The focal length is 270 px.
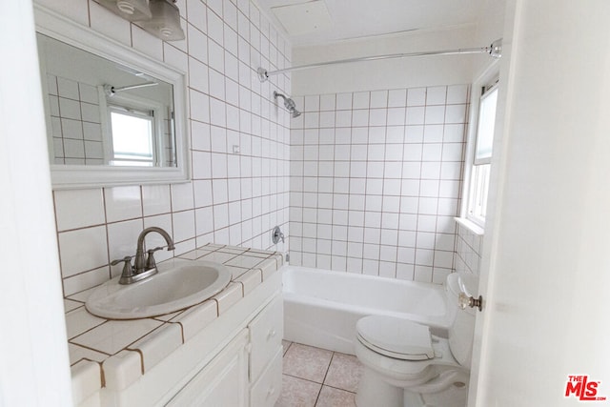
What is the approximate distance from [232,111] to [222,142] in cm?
21

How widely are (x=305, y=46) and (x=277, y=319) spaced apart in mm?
2235

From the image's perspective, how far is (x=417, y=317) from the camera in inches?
69.3

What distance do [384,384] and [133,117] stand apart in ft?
5.61

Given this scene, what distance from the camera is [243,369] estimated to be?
3.29 feet

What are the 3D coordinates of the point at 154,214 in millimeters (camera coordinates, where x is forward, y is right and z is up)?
(1133, -630, -48)

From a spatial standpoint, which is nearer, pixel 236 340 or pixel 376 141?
pixel 236 340

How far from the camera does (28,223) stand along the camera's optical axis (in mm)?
266

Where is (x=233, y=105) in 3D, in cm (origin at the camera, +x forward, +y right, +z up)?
(159, -42, 58)

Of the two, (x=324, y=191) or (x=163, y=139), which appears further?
(x=324, y=191)

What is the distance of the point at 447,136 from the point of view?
2107 millimetres

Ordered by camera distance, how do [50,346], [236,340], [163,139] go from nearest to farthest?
[50,346] → [236,340] → [163,139]

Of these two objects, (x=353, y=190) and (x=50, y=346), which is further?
(x=353, y=190)

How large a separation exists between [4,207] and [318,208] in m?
2.31

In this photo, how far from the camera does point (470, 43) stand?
1.99 meters

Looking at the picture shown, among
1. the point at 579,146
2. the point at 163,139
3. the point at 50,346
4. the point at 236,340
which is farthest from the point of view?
the point at 163,139

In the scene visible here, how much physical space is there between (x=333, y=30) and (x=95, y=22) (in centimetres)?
168

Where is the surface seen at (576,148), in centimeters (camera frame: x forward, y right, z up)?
(43, 43, 9)

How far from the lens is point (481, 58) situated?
5.90 ft

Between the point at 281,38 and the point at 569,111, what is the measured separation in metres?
2.16

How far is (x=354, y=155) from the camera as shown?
2.36 meters

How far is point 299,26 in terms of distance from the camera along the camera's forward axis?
200 cm

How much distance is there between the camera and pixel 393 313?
6.05 feet
